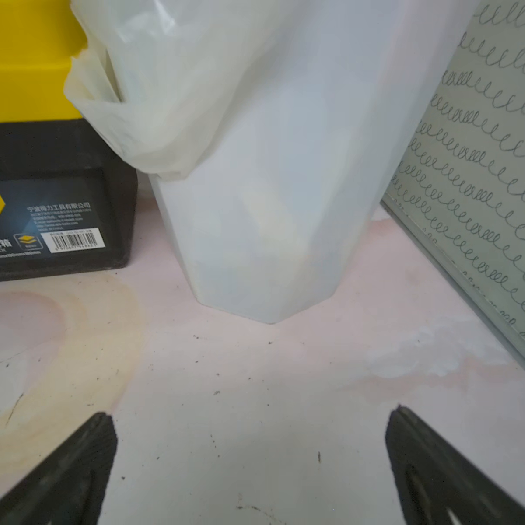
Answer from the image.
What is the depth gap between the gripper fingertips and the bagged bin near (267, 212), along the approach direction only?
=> The forward offset of the bagged bin near (267, 212) from the gripper's fingertips along the gripper's pointing direction is 8.8 cm.
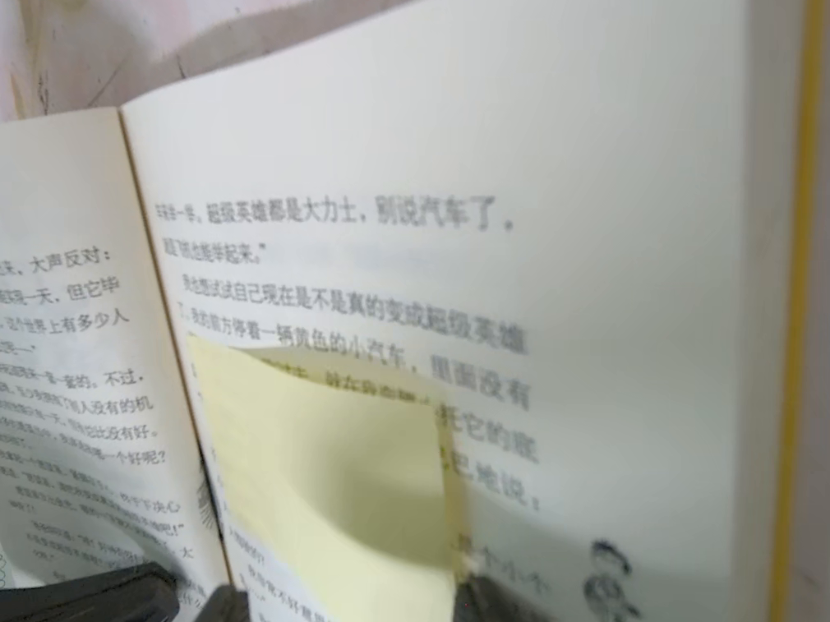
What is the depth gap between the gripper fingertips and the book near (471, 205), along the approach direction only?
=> The forward offset of the book near (471, 205) from the gripper's fingertips along the gripper's pointing direction is 0.8 cm.
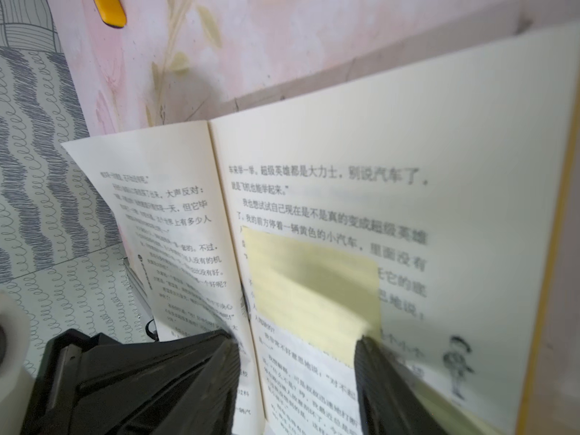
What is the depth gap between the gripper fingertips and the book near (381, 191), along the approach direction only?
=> The forward offset of the book near (381, 191) from the gripper's fingertips along the gripper's pointing direction is 0.7 cm.
